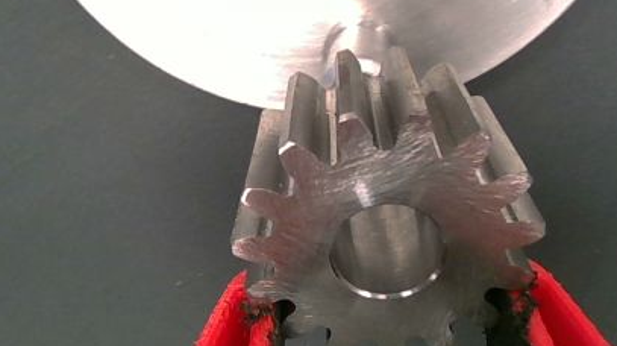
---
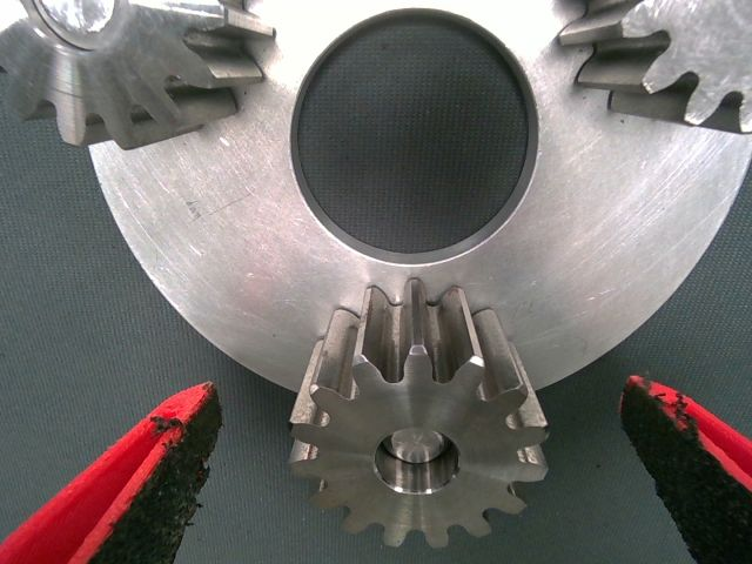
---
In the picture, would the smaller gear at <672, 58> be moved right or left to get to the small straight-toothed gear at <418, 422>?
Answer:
left
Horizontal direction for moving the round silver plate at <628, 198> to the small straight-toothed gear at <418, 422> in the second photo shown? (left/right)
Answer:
left
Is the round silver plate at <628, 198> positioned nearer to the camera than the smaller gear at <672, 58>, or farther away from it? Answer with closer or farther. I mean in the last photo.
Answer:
farther
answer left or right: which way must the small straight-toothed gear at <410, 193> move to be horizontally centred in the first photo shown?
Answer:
left
